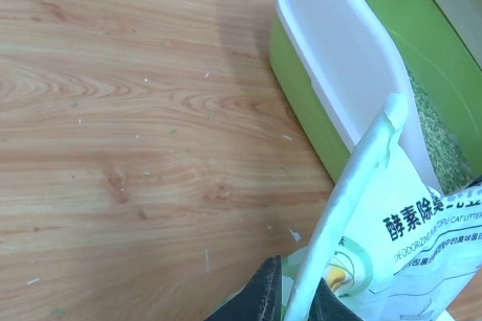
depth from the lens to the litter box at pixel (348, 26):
352 mm
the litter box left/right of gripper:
Right
